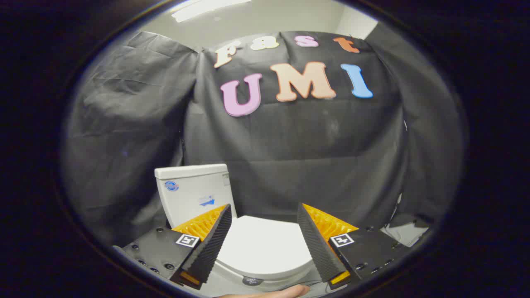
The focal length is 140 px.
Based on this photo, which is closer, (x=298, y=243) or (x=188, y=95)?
(x=298, y=243)

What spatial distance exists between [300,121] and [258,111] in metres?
0.258

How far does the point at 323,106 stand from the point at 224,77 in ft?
2.495

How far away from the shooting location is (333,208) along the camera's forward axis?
0.677 metres

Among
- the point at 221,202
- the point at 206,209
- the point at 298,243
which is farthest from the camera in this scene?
the point at 221,202

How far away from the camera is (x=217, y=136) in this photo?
2.779 ft

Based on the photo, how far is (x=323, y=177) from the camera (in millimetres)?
708

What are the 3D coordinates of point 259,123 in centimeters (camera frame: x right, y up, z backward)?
(-5.3, 21.2, -78.1)

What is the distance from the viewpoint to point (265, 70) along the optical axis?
2.404 ft

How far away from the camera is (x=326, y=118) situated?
2.274ft

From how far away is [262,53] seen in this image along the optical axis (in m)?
0.734

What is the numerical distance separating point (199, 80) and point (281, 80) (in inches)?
27.66

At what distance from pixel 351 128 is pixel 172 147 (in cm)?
113.9

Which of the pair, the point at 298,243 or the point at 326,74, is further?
the point at 326,74

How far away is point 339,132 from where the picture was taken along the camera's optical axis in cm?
68.5

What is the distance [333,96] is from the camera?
66.3 cm

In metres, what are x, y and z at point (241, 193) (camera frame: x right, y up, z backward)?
(-0.163, -0.281, -0.799)
